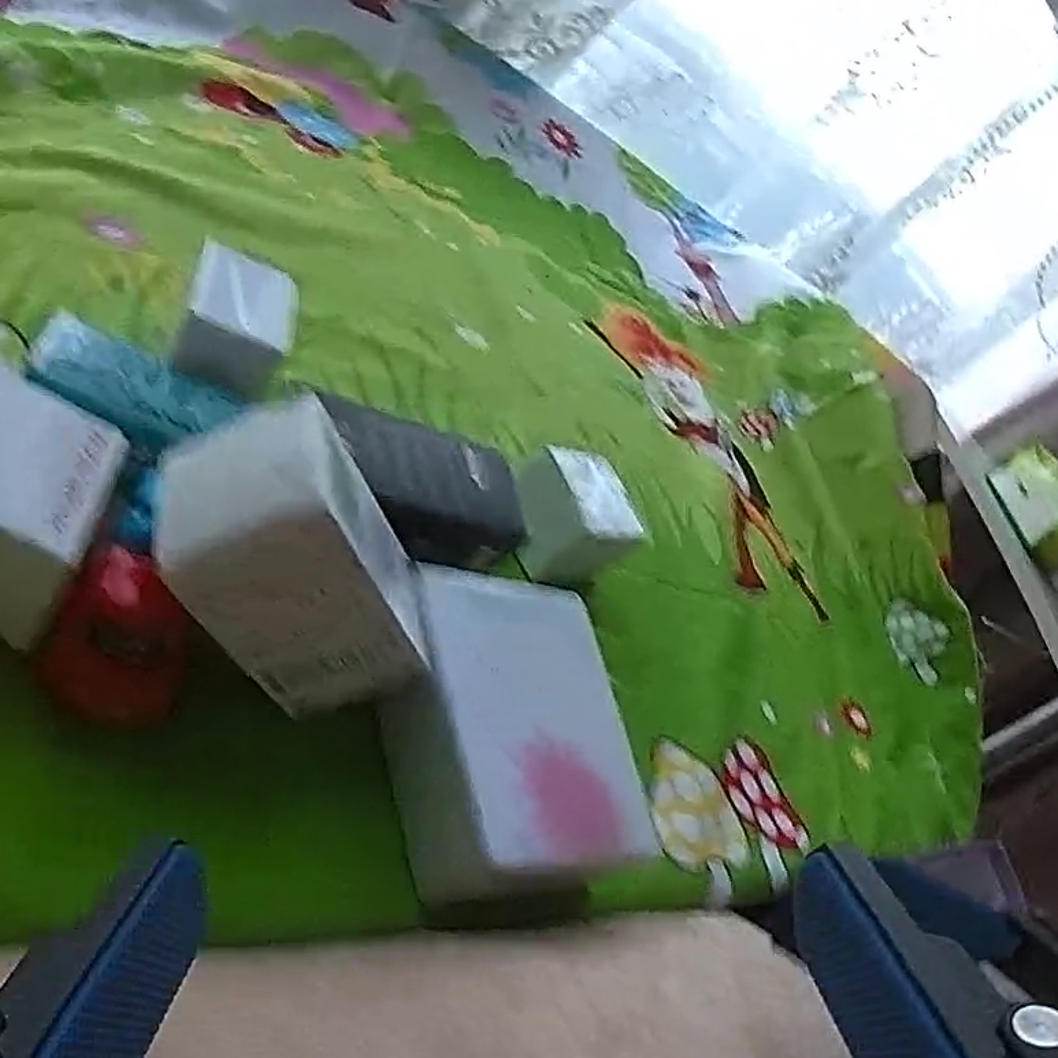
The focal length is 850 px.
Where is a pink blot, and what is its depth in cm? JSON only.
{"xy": [574, 805], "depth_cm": 22.3}
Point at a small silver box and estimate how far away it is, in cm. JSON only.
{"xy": [578, 516], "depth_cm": 30.8}
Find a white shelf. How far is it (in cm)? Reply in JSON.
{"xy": [1047, 612], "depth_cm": 67.9}
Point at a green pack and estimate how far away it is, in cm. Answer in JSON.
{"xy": [1040, 502], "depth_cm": 73.2}
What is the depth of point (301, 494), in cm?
16.5
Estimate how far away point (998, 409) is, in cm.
101.1
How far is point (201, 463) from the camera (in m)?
0.177
